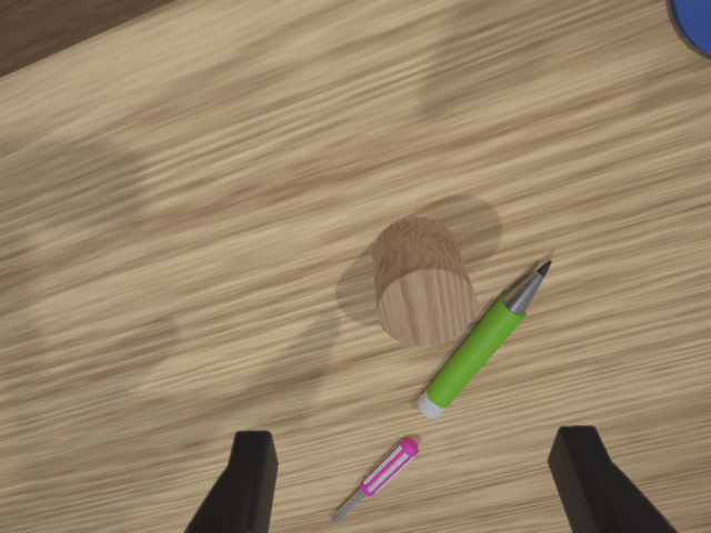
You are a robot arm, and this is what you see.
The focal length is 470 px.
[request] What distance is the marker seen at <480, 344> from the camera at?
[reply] 27.8 centimeters
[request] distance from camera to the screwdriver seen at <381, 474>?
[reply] 35.9 centimeters
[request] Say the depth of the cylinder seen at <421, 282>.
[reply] 21.0 centimeters
